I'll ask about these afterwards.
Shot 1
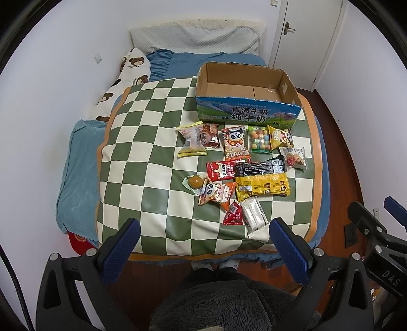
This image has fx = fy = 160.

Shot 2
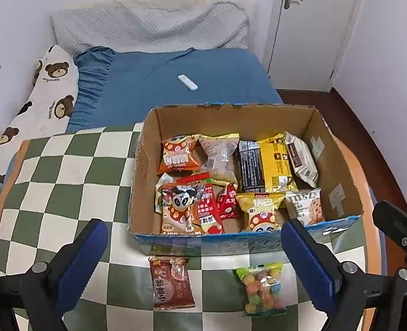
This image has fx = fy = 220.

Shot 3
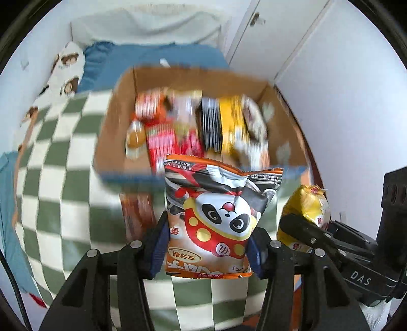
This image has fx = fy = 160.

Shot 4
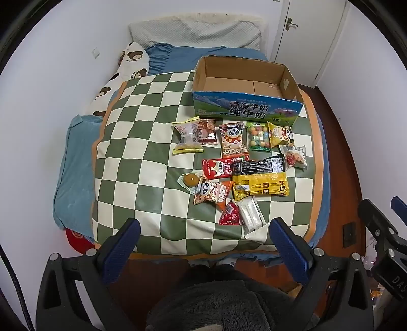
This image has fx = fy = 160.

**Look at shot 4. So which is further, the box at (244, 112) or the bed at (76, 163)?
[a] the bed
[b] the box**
[a] the bed

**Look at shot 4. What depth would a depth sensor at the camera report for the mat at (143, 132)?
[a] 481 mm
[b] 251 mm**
[a] 481 mm

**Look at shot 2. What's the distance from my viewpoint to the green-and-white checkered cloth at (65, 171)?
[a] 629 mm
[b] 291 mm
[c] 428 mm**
[c] 428 mm

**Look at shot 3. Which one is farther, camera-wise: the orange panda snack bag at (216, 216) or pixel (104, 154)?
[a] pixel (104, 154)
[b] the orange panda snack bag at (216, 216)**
[a] pixel (104, 154)

